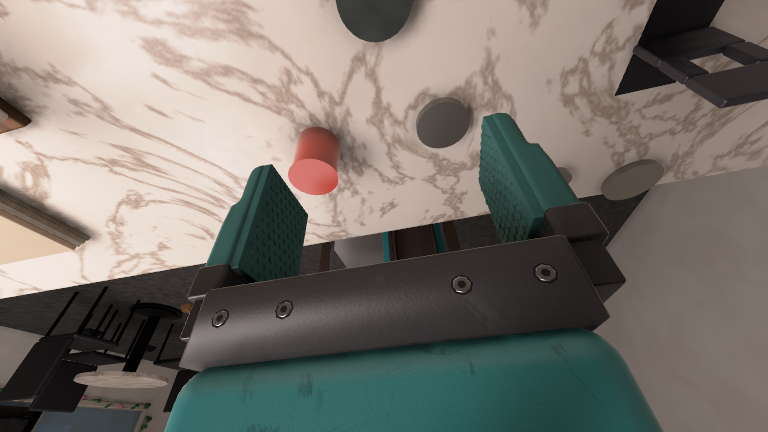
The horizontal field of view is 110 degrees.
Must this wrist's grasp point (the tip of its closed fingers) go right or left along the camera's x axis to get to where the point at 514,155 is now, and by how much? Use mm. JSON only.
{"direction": "right", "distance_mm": 45}

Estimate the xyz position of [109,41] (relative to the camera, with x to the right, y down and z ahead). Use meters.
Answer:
(-0.362, -0.230, 0.362)

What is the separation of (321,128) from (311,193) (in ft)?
0.369

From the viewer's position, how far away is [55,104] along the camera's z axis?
423 millimetres

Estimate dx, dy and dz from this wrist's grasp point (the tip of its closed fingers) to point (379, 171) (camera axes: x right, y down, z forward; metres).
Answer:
(-0.008, -0.071, 0.430)

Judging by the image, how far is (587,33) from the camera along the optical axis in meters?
0.382

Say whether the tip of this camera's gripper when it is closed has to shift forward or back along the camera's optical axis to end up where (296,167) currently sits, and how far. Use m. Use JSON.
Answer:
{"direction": "forward", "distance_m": 0.298}

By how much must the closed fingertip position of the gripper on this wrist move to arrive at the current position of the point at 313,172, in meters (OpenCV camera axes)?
(-0.111, -0.049, 0.308)

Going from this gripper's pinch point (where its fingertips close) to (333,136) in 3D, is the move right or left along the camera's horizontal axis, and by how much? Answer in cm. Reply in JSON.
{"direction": "left", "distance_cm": 8.7}

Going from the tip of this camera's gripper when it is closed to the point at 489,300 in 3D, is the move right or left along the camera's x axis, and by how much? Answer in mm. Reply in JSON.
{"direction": "right", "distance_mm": 24}

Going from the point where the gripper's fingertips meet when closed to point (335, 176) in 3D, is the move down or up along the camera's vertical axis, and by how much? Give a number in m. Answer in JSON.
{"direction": "up", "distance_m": 0.044}

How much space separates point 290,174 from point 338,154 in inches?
3.55

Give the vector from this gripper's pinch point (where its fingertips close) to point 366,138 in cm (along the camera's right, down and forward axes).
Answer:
(-3.1, -12.0, 36.8)

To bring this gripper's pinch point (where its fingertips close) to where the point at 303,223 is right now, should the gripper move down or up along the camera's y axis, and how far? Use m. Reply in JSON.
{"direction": "down", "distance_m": 0.024}

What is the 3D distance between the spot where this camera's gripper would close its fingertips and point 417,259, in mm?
70

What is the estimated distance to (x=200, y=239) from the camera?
2.331 ft

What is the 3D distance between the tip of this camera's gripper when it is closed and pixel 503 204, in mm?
56

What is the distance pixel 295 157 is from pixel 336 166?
0.066 meters

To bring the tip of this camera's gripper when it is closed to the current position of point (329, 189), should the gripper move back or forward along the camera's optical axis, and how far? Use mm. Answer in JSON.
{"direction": "forward", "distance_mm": 339}

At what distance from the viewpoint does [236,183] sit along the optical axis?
567 millimetres
